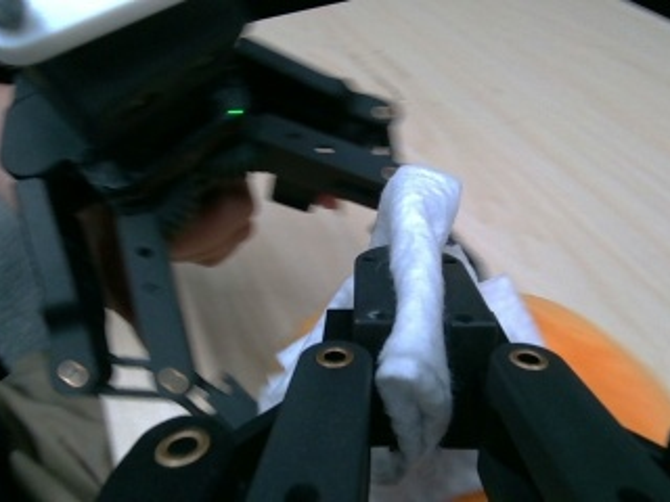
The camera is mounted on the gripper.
(1) Range to the white wipe @ [417, 283], in millimeters?
Solution: The picture puts the white wipe @ [417, 283] at a depth of 84 mm.
(2) Is the spot at pixel [509, 239] less than 200 mm from the camera?
Solution: No.
(3) Need depth of the spot at pixel [654, 254] from the camera. (in millimeters)
Solution: The range from the camera to the spot at pixel [654, 254] is 262 mm.
(4) How far is the spot at pixel [179, 180] from me, looking through this camera, in millimeters?
Solution: From the lens, the spot at pixel [179, 180] is about 138 mm away.
